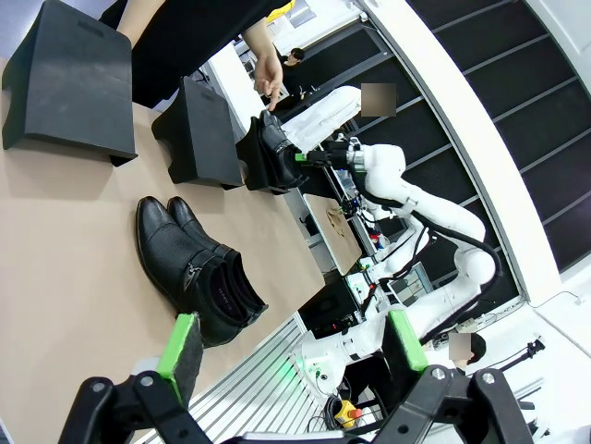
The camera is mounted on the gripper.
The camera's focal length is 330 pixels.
Find the distance between the point at x=507, y=310 and the camera.
=> About 4.125 meters.
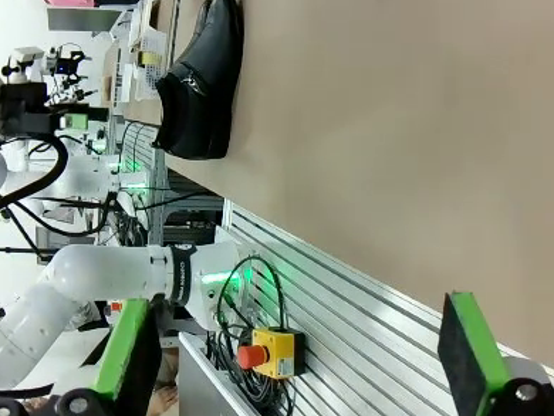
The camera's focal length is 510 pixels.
Find the distance between the point at x=186, y=338 and the camera.
=> About 1.263 meters.
